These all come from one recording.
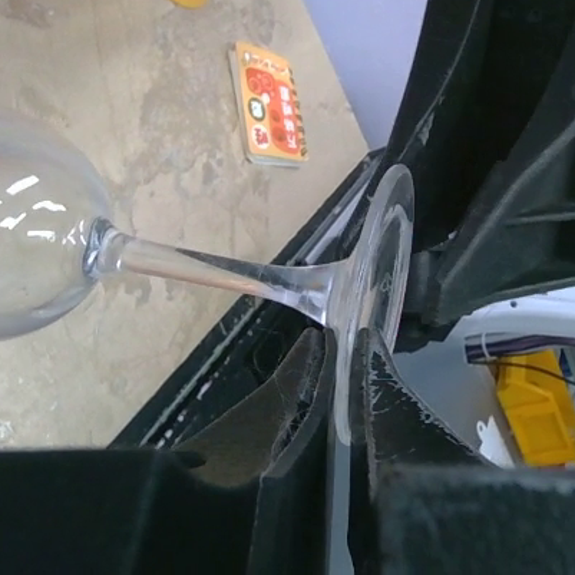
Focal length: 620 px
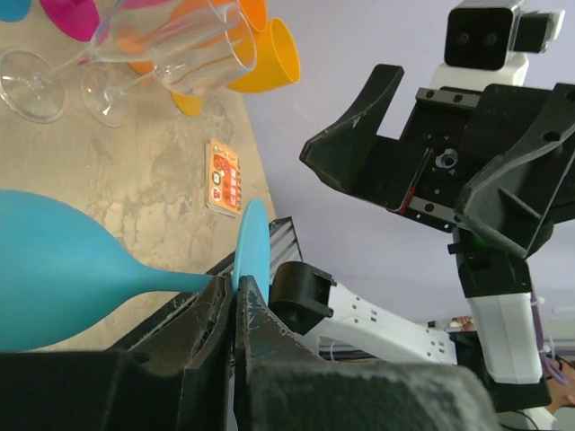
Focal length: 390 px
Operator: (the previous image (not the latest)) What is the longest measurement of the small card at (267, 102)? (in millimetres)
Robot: 112 mm.
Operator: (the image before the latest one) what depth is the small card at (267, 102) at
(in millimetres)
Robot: 572 mm.
